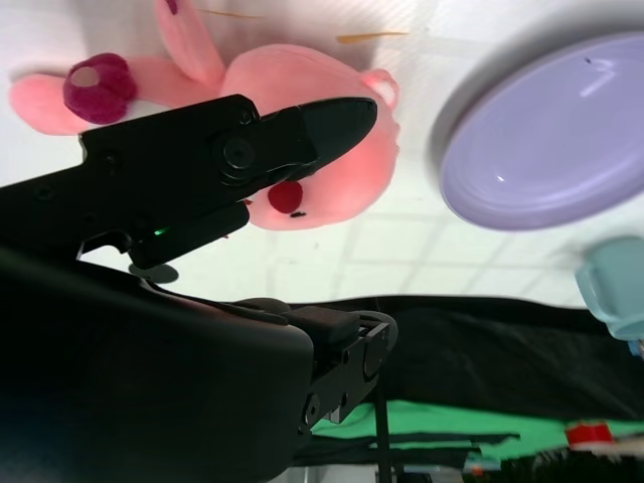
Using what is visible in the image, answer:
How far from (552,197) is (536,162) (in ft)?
0.17

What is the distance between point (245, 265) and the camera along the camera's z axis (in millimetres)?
491

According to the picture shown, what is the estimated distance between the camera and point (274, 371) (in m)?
0.08

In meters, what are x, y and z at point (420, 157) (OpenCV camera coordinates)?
(0.082, -0.076, 0.344)

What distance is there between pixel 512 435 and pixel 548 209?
33.51 inches

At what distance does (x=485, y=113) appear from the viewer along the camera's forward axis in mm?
294

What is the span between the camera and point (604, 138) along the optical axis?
0.32m

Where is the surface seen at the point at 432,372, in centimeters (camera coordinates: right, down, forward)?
(23.5, 28.2, 86.8)

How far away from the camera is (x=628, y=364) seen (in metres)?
0.98

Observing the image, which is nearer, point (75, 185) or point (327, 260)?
point (75, 185)

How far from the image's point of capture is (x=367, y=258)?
48.4cm

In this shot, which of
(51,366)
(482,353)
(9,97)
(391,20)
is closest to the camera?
(51,366)

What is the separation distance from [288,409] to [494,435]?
1.15 m

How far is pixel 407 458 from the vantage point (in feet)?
4.20

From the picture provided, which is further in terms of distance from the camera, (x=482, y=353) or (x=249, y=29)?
(x=482, y=353)

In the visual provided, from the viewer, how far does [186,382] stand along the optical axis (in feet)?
0.21

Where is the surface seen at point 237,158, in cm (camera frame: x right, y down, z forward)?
(-1.8, -1.8, 8.2)

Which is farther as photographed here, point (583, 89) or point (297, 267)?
point (297, 267)

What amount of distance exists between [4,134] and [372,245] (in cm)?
35.4

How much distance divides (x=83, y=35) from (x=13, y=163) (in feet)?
0.51

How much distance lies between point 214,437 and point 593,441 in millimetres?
1170

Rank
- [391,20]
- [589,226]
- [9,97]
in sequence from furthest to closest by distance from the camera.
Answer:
[589,226], [9,97], [391,20]

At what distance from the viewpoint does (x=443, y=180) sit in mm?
334
